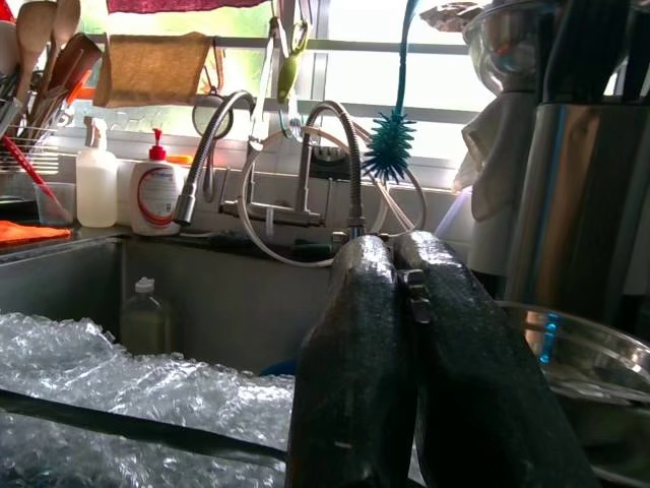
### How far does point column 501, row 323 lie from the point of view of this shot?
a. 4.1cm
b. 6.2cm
b.

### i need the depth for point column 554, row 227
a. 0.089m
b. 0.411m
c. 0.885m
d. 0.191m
b.

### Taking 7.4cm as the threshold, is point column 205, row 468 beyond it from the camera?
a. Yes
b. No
a.

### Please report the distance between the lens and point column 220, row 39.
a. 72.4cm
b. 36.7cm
a.

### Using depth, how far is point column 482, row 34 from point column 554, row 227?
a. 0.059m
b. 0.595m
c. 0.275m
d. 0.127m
c.

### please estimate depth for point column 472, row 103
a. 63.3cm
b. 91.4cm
a.

